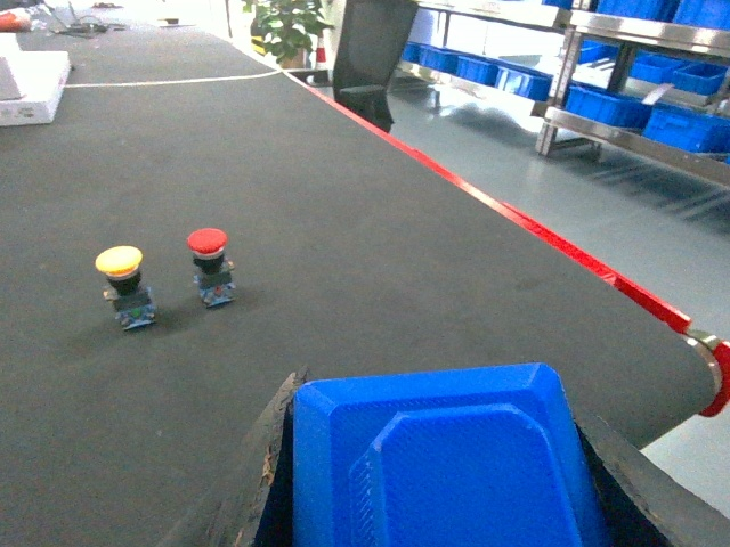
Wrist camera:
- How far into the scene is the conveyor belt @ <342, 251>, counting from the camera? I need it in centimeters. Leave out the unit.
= 60.9
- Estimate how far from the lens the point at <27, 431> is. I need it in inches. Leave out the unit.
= 14.3
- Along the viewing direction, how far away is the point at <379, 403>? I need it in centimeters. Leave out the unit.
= 6.9
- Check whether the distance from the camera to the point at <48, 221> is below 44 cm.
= nope
